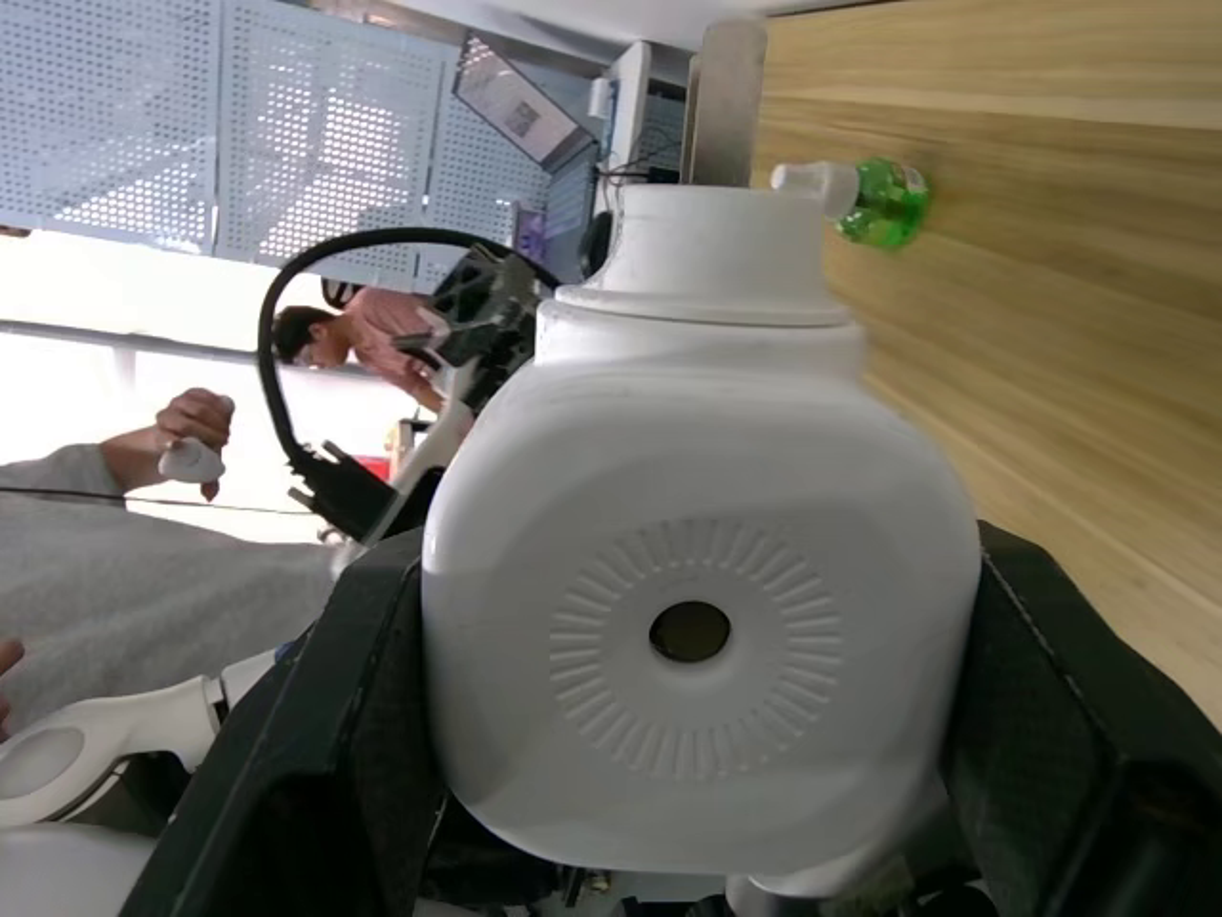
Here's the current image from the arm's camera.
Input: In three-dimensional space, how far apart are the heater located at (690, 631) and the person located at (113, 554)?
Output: Approximately 35.3 in
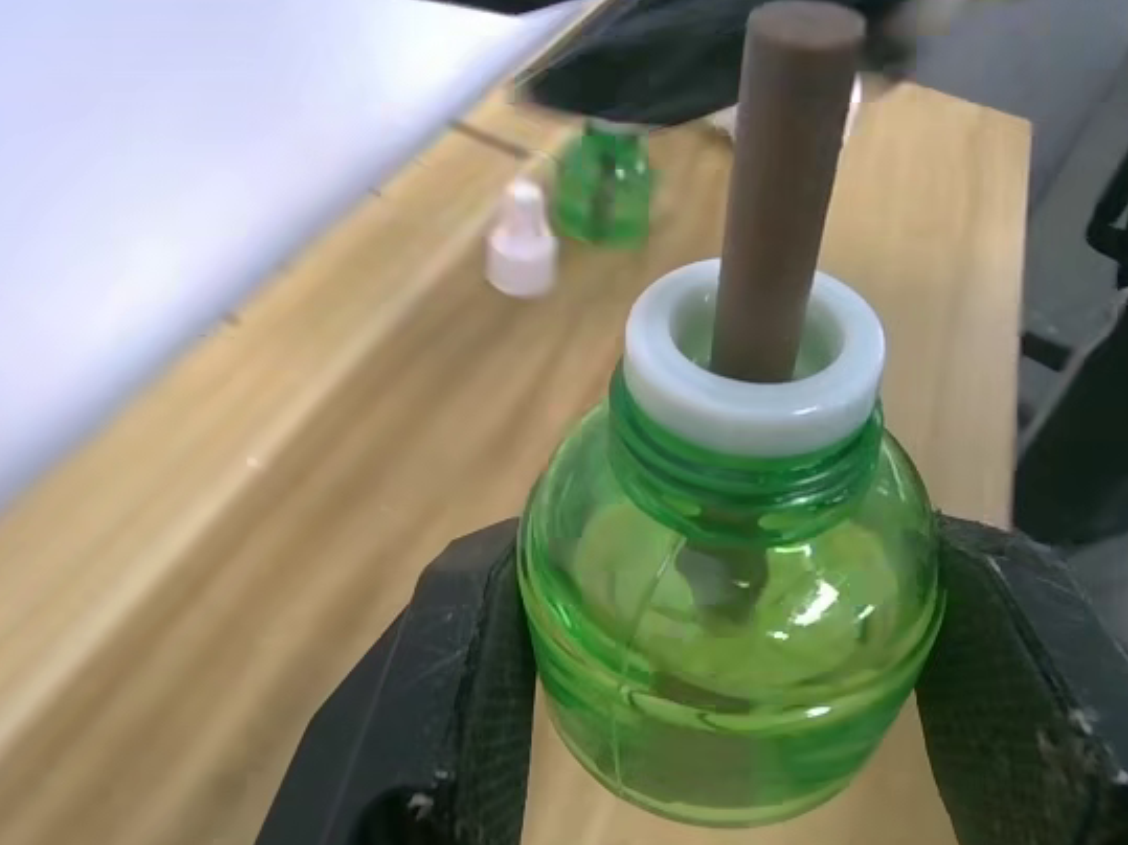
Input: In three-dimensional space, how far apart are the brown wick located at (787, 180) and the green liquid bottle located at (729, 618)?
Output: Approximately 1.4 in
